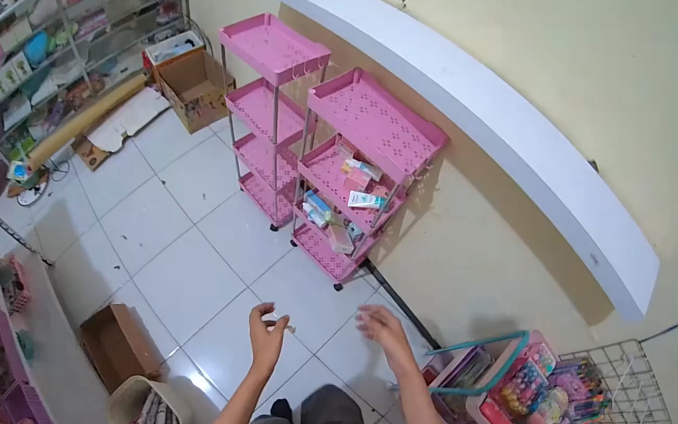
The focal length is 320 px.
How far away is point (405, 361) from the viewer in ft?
1.39

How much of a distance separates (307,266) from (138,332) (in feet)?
2.56

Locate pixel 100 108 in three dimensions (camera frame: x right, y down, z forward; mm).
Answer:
(-1470, -670, 1505)

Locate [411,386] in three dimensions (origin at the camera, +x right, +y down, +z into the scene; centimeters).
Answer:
(10.4, 24.9, 40.3)

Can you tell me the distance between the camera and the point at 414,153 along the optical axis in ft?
2.35

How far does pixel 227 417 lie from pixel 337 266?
1.01 metres

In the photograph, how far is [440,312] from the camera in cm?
110.9

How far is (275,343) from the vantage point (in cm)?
44.7

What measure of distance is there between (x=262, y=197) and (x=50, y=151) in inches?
55.15

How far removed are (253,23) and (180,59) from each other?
0.99m

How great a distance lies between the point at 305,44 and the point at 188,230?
98.5cm

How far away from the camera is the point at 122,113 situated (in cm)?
157.0

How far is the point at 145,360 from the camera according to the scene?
93.4 centimetres

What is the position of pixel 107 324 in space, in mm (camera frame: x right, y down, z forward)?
(-1056, 485, 1109)

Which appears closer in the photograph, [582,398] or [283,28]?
[582,398]

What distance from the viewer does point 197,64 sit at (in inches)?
65.94

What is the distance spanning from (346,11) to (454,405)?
3.679ft

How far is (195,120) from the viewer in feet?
5.17

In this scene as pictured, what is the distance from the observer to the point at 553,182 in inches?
15.50
